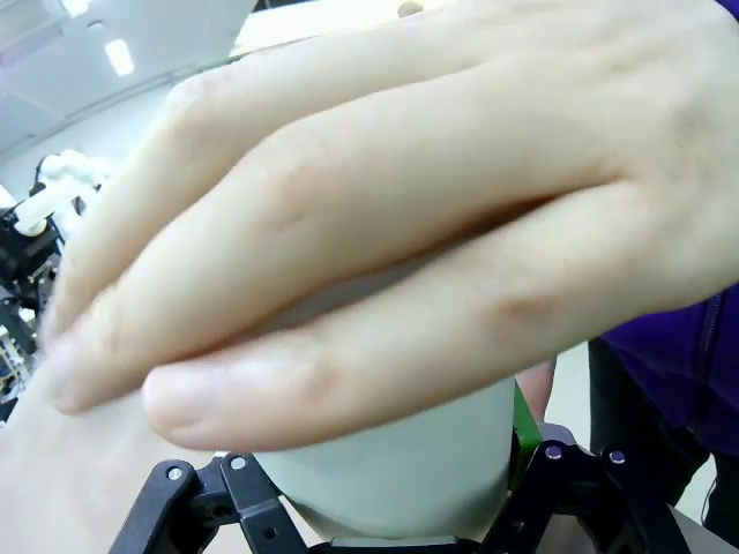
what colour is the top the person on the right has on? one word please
purple
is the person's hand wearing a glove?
no, the hand is bare.
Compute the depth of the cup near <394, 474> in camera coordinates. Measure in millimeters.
81 millimetres
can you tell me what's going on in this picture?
a person's hand is reaching across the view, covering much of a pale rounded object held near the black gripper. someone in dark trousers stands on the right, and there's some robotic-looking equipment on the left. it's indoors, with bright lights on the ceiling.
